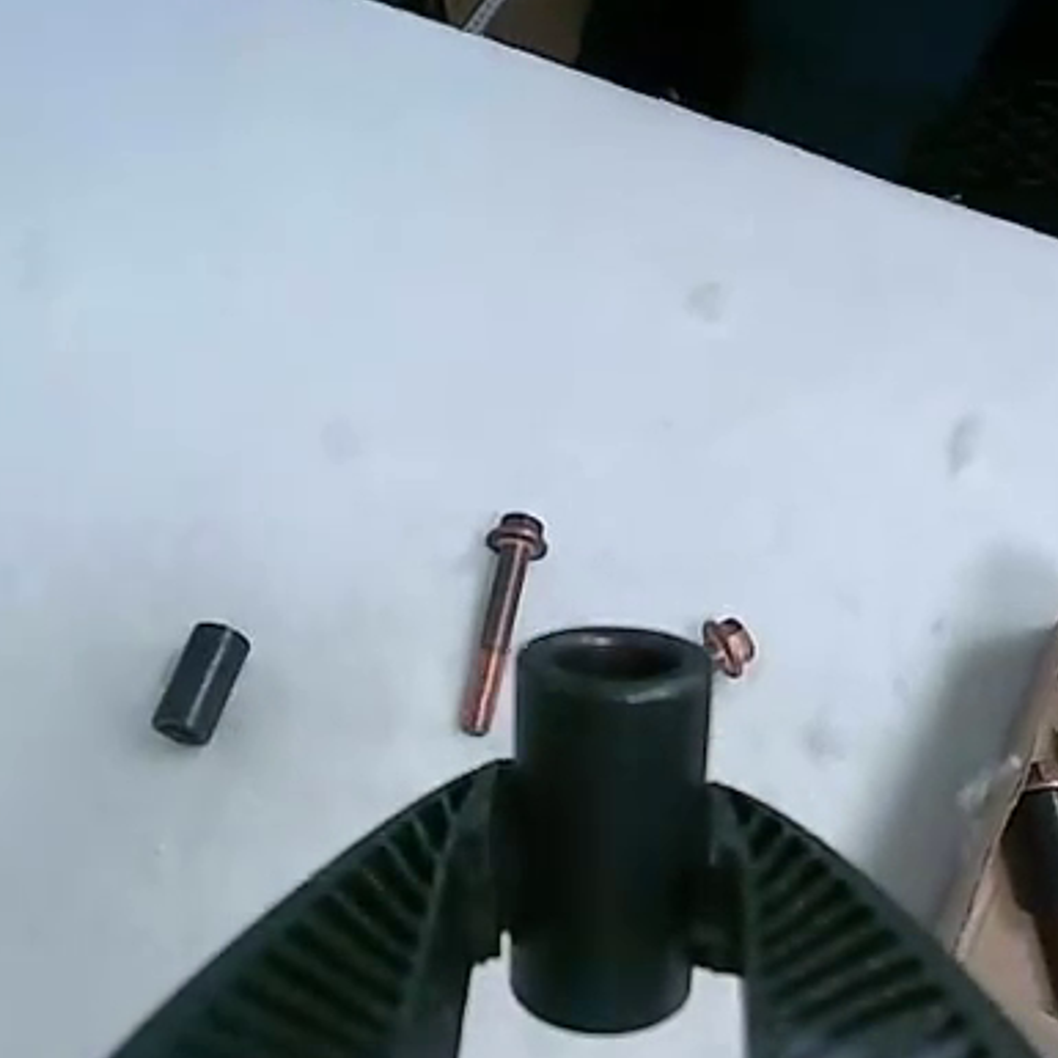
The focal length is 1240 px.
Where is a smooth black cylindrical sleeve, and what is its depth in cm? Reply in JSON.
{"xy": [605, 845], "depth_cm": 12.5}
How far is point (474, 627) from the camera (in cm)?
40.0
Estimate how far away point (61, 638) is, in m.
0.391
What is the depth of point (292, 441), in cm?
43.4
